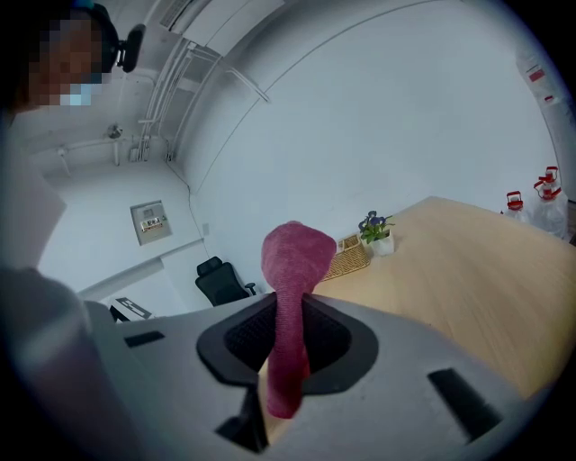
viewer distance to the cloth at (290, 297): 0.093 metres
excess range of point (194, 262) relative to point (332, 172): 0.830 metres
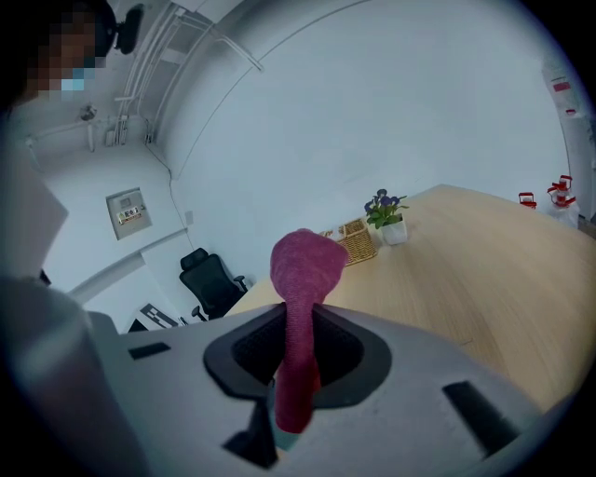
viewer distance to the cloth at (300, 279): 0.105 metres
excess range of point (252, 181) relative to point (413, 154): 0.499 metres
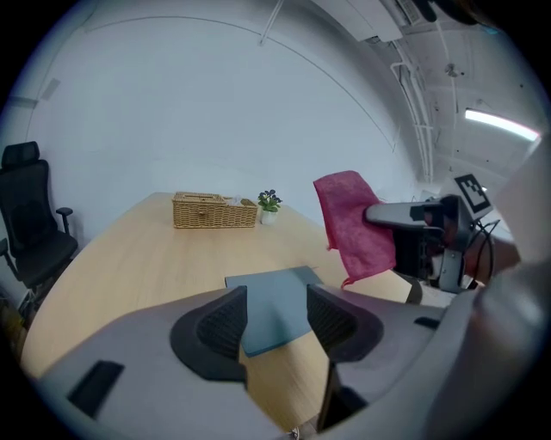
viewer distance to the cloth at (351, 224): 0.164 metres
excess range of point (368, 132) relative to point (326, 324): 1.307 metres
